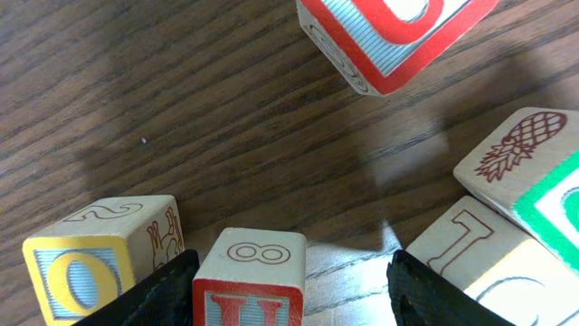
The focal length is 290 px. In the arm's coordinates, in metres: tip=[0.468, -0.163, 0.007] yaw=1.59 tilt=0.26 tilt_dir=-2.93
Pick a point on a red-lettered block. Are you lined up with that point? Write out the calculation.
Red-lettered block: pixel (246, 275)
Where the gripper would land: (289, 267)
Gap right in the picture ≈ -0.010 m
Gap up in the picture ≈ 0.006 m, after correcting for the viewing angle (in raw pixels, the point is below the landing spot)
Picture right, in the arm's axes = (cos(yaw), sin(yaw)) = (cos(1.59), sin(1.59)) = (-0.019, 1.000)
Picture up, in the arm's axes = (-sin(yaw), cos(yaw)) = (-1.000, -0.019)
Move = gap right × picture right + gap up × picture up = -0.010 × (-0.019, 1.000) + 0.006 × (-1.000, -0.019) = (-0.006, -0.010) m
New position = tip + move = (0.468, -0.163) + (-0.006, -0.010) = (0.462, -0.173) m
Length of the move = √((-0.006)² + (-0.010)²) = 0.012 m
Lined up (within 0.02 m)? 0.012 < 0.02, so yes
